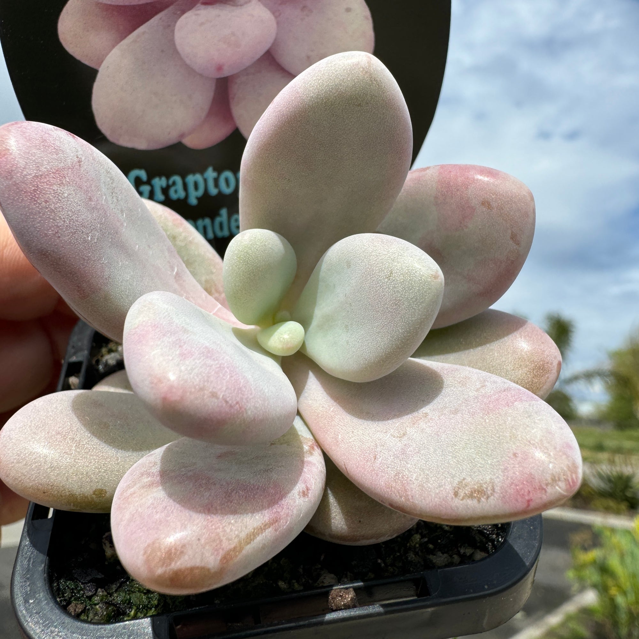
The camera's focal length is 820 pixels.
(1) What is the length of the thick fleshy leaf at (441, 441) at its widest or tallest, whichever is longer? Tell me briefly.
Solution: 1.4 inches.
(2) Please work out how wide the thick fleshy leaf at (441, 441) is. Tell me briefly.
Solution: Something like 0.8 inches.
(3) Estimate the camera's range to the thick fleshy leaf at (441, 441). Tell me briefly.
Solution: Looks like 4.0 inches.
